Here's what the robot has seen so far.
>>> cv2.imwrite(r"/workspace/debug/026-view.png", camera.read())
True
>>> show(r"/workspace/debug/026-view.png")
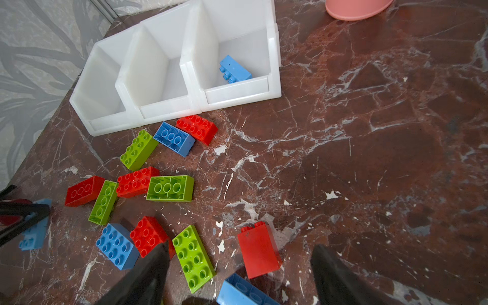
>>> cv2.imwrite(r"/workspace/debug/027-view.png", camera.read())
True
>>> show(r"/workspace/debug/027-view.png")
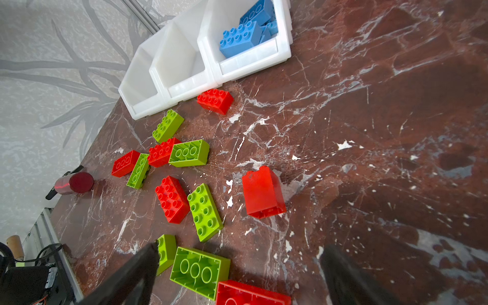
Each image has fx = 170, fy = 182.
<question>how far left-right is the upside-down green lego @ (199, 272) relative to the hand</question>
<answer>1.5 inches to the left to line up with the upside-down green lego @ (199, 272).</answer>
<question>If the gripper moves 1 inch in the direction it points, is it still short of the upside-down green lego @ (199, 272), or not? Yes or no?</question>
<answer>yes</answer>
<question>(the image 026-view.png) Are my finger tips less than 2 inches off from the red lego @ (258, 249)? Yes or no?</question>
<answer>no</answer>
